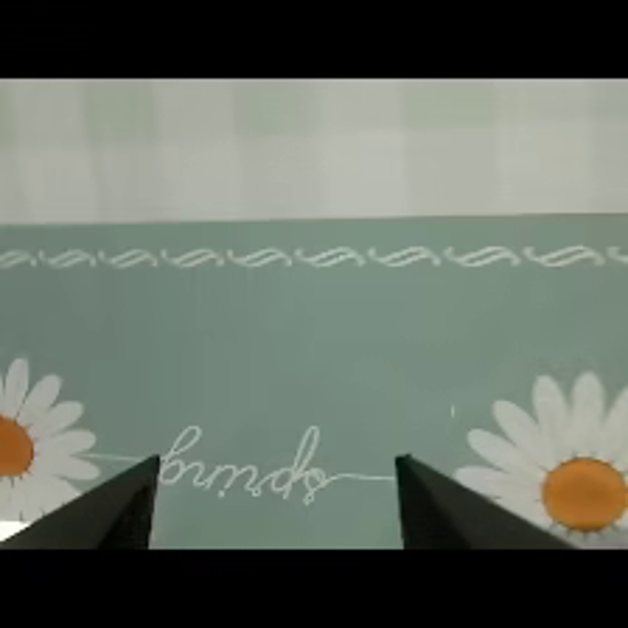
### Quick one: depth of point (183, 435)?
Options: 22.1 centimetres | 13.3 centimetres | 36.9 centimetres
36.9 centimetres

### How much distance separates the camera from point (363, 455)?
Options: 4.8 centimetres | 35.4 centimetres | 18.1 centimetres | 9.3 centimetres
35.4 centimetres

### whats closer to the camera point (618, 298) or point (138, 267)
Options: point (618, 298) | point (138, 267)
point (618, 298)

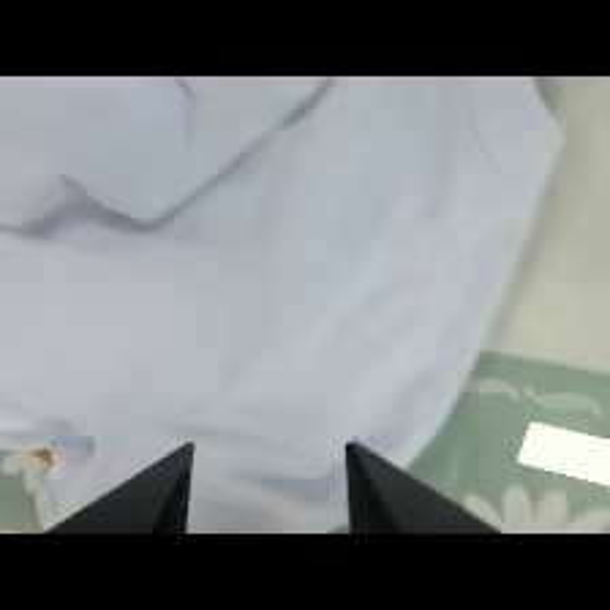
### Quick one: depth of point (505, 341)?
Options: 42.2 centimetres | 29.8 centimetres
29.8 centimetres

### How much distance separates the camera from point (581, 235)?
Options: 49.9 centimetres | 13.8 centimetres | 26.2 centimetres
26.2 centimetres

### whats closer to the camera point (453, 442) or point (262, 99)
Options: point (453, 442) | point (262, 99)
point (262, 99)

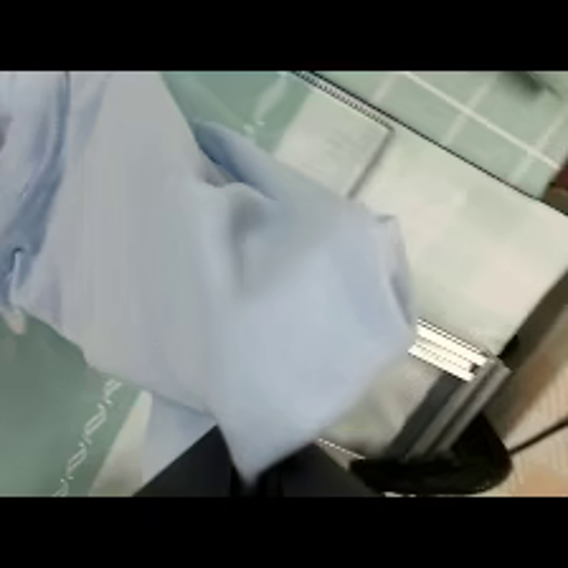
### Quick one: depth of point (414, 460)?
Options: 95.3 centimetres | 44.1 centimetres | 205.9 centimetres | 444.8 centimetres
44.1 centimetres

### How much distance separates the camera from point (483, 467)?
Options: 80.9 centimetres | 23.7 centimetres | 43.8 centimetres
43.8 centimetres

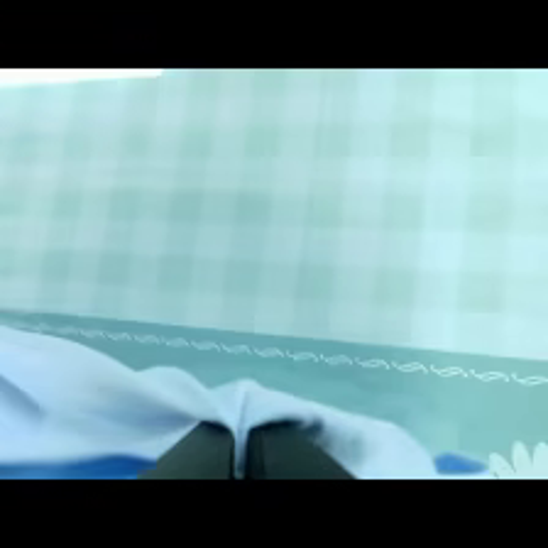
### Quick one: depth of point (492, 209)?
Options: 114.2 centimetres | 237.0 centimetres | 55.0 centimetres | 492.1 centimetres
55.0 centimetres

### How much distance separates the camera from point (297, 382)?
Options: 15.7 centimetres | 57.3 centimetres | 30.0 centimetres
57.3 centimetres

